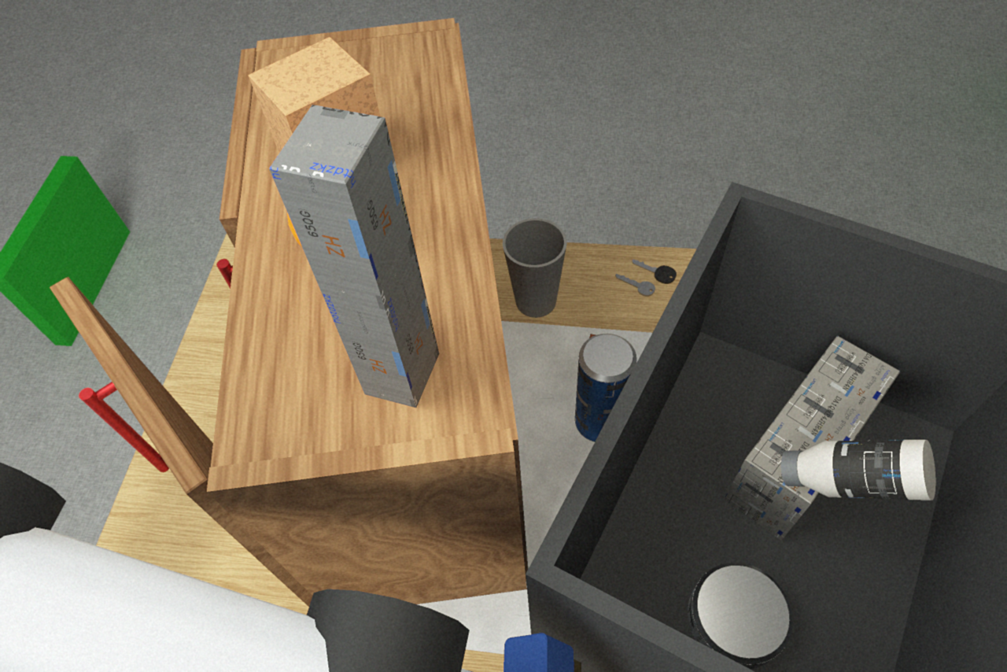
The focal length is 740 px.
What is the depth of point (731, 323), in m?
0.80
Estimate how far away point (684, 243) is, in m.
1.76
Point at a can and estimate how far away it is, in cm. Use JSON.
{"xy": [601, 380], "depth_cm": 66.6}
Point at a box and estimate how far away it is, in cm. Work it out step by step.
Location: (805, 425)
Edges: (752, 519), (865, 352)
Apparent size = √((865 − 752)² + (519 − 352)²) = 202 px
Real size ≈ 19.2 cm
Depth = focal length × real size ÷ apparent size = 740 × 19.2 ÷ 202 = 70.3 cm
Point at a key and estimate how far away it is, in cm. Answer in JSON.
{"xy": [640, 286], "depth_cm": 88.2}
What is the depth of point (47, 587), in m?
0.31
